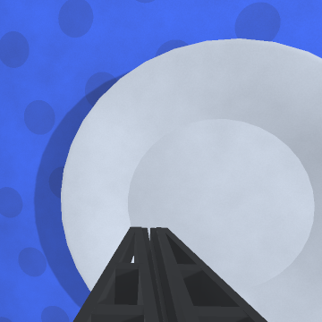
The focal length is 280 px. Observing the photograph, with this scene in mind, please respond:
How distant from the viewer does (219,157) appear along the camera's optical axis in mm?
204

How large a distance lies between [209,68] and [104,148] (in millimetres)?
91

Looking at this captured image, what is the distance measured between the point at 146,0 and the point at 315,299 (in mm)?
239

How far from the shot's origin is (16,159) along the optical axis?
0.224 metres

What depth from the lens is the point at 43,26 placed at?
0.676 ft

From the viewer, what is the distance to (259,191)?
20.5cm

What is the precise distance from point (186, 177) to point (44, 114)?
4.87 inches

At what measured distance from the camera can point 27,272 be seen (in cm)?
23.9

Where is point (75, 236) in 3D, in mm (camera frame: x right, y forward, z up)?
(-66, 208, -58)

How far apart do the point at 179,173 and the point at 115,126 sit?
0.191 ft

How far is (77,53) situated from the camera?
8.14 inches

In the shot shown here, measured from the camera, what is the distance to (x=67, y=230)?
0.206m

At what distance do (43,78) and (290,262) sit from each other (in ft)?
0.760

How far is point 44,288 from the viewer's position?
0.240m

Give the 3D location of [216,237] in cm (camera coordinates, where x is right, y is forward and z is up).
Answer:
(4.1, 21.3, -5.7)

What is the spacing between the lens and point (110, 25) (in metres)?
0.202

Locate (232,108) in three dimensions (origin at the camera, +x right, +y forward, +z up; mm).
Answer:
(48, 196, 36)
